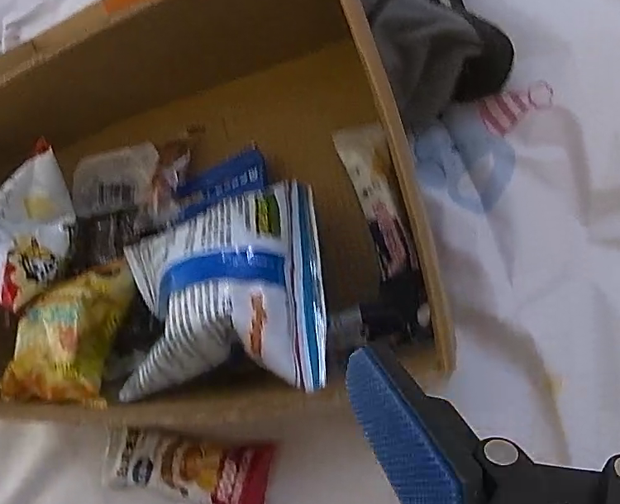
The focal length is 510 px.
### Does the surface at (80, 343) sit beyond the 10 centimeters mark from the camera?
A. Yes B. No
A.

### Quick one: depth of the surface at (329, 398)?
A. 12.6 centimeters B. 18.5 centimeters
B.

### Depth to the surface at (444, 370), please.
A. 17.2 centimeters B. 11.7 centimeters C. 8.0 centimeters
A.

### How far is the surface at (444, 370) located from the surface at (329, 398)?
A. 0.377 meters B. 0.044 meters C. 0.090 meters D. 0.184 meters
B.

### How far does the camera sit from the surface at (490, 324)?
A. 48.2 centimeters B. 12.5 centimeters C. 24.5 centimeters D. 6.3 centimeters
C.

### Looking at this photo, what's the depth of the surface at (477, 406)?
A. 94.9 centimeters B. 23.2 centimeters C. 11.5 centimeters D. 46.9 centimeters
B.

